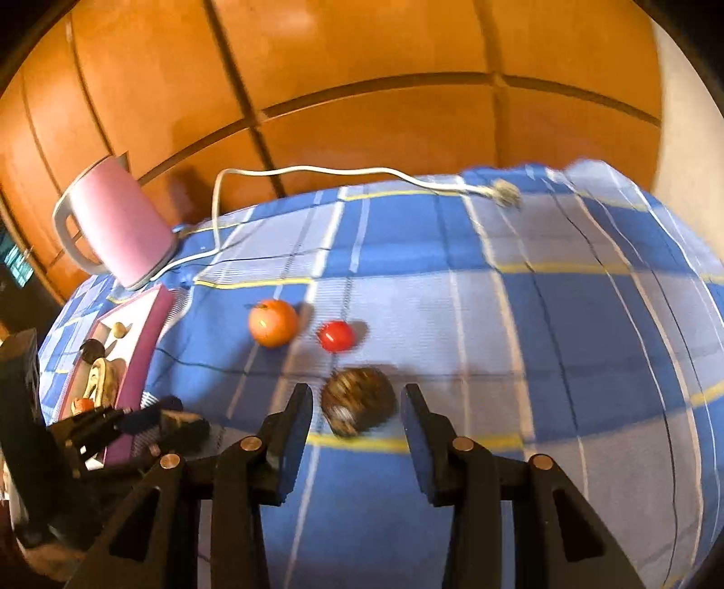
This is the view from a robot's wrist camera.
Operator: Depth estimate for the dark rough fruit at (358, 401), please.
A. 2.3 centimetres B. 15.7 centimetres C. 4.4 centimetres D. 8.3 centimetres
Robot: B
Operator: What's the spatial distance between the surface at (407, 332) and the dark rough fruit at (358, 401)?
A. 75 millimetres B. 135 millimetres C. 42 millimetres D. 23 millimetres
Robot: A
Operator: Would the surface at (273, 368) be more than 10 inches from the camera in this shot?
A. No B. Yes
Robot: A
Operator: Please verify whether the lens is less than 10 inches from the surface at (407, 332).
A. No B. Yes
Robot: B
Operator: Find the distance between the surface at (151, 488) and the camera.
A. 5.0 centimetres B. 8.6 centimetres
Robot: A
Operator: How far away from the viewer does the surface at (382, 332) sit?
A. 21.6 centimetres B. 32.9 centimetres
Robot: A
